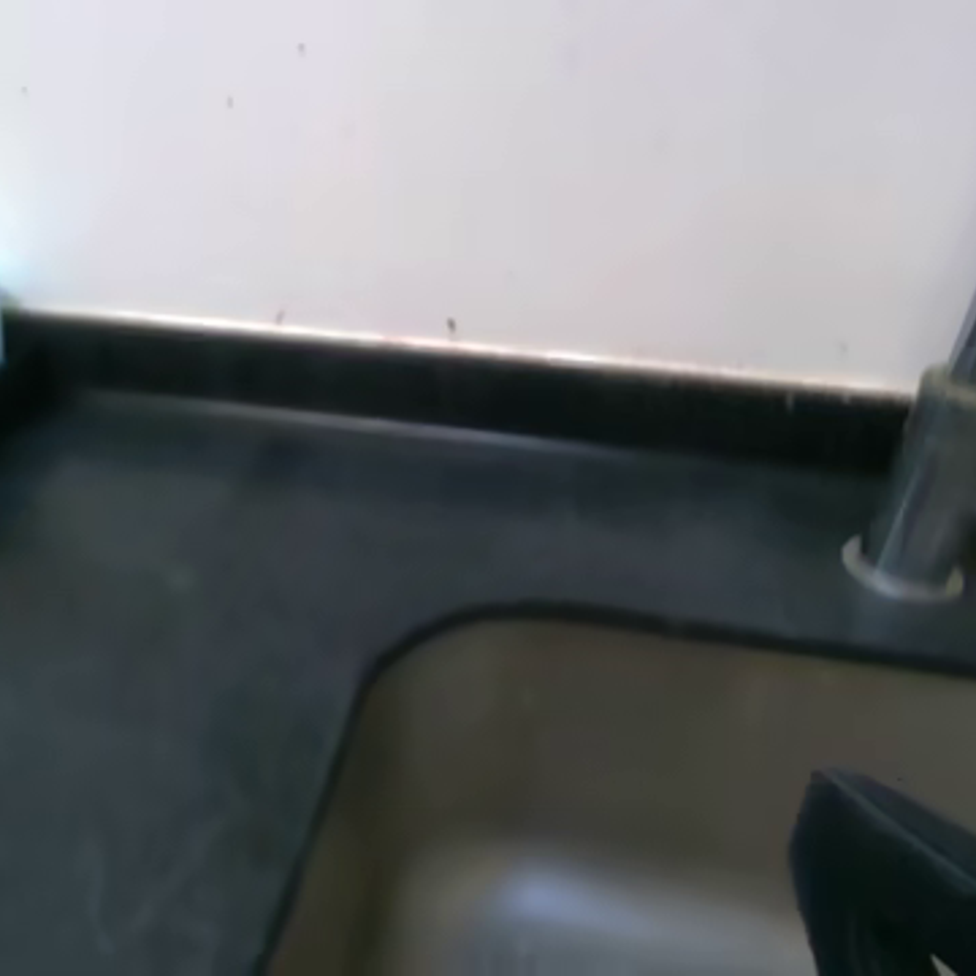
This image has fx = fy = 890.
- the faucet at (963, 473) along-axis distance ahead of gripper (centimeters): 25
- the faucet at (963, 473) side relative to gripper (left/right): right
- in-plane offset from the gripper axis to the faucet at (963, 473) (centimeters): 23 right; 8 down
